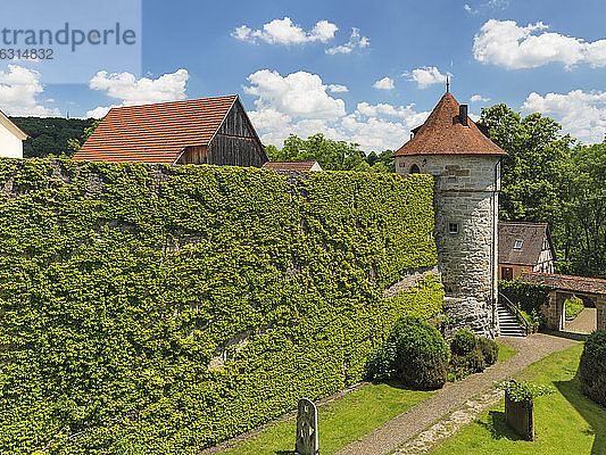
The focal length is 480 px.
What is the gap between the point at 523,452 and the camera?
11.8 meters

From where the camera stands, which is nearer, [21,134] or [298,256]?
[298,256]

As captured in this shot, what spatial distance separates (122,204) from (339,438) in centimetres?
803

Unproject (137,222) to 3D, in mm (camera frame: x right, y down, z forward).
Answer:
(-3711, -115, 10756)

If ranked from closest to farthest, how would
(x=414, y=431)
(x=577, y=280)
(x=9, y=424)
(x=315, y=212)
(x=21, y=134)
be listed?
(x=9, y=424), (x=414, y=431), (x=315, y=212), (x=21, y=134), (x=577, y=280)

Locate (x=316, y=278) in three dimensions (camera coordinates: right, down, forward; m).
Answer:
(0.44, 1.61, 15.20)

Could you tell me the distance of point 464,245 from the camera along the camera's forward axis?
788 inches

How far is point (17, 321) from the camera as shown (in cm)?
929

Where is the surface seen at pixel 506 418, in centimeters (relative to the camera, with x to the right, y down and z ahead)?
(561, 525, 1307)

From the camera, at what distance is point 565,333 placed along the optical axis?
2363cm

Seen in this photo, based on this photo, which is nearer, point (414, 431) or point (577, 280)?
point (414, 431)

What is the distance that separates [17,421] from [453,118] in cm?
1835

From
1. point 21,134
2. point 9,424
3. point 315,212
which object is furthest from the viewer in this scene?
point 21,134

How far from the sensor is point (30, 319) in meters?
9.41

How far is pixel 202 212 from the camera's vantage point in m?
12.0

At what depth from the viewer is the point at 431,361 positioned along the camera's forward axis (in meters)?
15.8

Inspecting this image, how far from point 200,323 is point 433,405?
7.63 meters

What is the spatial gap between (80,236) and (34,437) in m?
4.04

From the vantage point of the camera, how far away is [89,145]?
21943 mm

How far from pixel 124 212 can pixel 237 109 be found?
12384 millimetres

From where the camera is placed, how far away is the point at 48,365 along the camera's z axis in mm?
9679

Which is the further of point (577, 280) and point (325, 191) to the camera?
point (577, 280)

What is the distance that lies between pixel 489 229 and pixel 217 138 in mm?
12199
